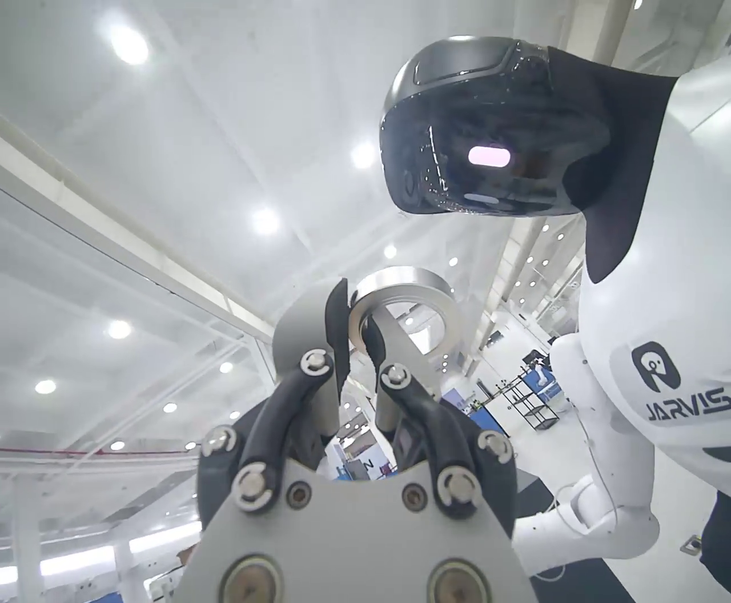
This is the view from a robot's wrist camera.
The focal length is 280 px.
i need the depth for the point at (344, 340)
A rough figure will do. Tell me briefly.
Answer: It's about 12 centimetres away.
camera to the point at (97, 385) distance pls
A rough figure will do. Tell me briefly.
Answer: Somewhere near 486 centimetres.
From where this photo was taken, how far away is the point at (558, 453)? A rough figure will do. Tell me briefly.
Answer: Looks like 374 centimetres.
